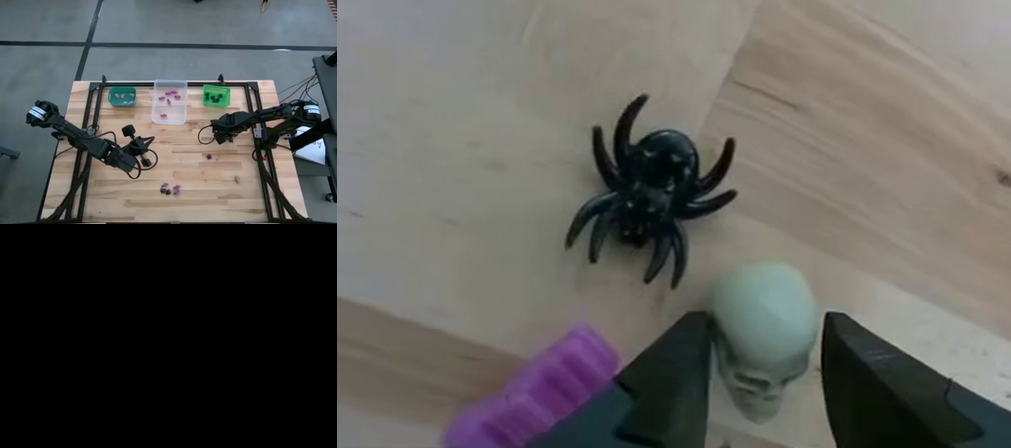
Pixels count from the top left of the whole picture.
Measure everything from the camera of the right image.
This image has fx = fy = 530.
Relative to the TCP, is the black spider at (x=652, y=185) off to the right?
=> no
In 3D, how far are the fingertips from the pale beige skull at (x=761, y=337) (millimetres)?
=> 9
